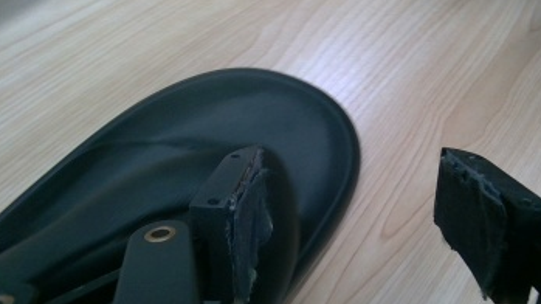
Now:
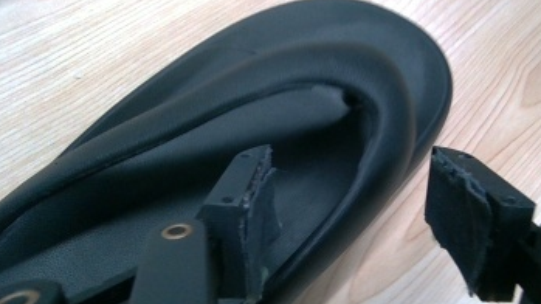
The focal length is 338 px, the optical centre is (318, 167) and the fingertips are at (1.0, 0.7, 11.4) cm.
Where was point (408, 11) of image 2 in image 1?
[318, 67]
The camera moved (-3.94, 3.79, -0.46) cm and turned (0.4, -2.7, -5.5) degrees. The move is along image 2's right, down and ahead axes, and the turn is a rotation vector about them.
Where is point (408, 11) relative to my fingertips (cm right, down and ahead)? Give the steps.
Match in image 1: (318, 67)
Lens distortion: small
Without the rotation = (318, 67) rotated by (-0.4, 2.7, 5.5) degrees = (343, 71)
Shift in x = 343 - 408 = -65 px
Pixels from centre = 343 - 318 = 25 px
Depth = (focal length * move right - pixels from centre * move ahead) / shift = (338 * (-3.94) - 25 * (-0.46)) / (-65) = (-1331.72 - (-11.5)) / (-65) = -1320.22 / (-65) = 20.3 cm
Right of the camera ~ 5.5 cm
Down from the camera ~ -9.5 cm
From the fingertips = (right, down, depth) - fingertips = (5.5, -9.5, 20.3) - (1.0, 0.7, 11.4) = (4.5, -10.2, 8.9) cm
Is that point where the fingertips would close? no
